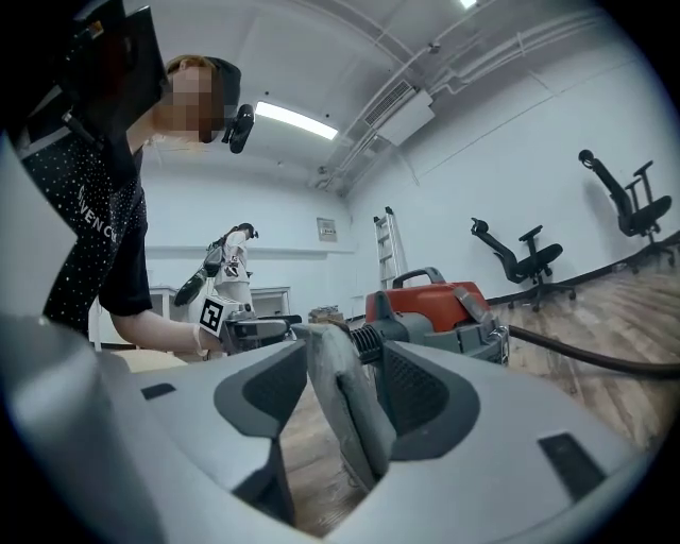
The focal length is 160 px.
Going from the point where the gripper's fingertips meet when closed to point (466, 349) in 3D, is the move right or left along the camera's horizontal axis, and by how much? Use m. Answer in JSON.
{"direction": "right", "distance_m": 0.211}

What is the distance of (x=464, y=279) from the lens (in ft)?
6.304

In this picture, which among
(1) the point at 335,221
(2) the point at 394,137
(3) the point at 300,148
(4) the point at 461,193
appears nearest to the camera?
(4) the point at 461,193

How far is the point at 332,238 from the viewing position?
3.587 m

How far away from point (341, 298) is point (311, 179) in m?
2.738

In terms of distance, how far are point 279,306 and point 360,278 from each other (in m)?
1.899

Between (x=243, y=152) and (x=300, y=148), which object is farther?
(x=300, y=148)

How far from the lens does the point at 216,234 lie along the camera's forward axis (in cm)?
225.8

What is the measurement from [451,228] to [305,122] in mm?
2682

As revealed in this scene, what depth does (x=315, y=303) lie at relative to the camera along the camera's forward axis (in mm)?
3059

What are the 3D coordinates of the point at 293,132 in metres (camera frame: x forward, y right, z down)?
(2.390, -0.886, -2.553)

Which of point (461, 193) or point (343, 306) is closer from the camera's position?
point (461, 193)

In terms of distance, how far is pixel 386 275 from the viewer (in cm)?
291.7

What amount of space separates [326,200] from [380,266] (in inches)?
85.26

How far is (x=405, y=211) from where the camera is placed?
8.870 feet

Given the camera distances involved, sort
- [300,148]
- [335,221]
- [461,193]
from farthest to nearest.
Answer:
[335,221]
[300,148]
[461,193]

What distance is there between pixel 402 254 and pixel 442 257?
72.7 cm

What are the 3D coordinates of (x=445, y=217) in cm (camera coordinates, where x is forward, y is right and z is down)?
(211.9, 157.7, -78.6)

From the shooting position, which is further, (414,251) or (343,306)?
(343,306)

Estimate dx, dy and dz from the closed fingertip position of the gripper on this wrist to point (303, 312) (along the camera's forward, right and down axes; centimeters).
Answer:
(278.2, -70.1, 76.2)

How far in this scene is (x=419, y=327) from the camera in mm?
241

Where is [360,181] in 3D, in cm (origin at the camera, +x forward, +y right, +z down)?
(362.5, 47.3, -215.6)

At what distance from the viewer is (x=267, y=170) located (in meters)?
2.933

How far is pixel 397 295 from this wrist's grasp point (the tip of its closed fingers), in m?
0.216

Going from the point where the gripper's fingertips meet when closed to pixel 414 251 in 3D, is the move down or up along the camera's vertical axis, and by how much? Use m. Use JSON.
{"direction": "up", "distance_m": 0.359}

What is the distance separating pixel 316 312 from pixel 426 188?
2.871 meters

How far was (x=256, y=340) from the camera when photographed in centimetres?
28.2
